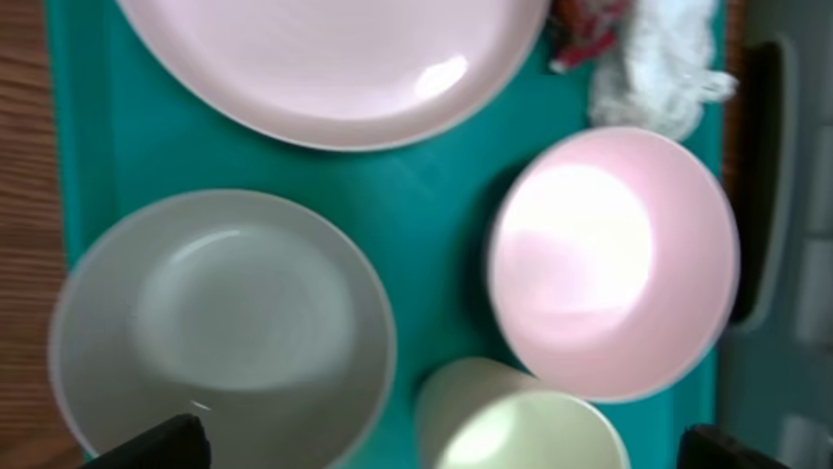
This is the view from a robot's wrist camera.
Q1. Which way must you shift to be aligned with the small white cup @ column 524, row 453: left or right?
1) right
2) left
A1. 1

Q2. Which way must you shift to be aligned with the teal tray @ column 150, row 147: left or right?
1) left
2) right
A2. 1

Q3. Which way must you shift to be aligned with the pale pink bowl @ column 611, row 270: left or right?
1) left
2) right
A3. 2

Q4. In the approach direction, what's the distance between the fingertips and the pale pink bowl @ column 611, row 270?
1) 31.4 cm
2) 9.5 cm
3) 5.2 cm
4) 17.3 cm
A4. 4

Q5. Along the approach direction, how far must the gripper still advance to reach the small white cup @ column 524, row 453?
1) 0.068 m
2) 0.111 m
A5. 2

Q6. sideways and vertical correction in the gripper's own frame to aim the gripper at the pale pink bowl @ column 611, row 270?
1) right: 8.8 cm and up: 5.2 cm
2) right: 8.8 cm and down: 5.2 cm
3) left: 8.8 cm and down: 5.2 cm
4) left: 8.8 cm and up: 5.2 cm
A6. 2

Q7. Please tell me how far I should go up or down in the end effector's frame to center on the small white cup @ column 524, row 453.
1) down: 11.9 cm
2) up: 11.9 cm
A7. 1

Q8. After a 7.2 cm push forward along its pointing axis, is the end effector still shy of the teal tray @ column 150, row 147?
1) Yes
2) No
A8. 1

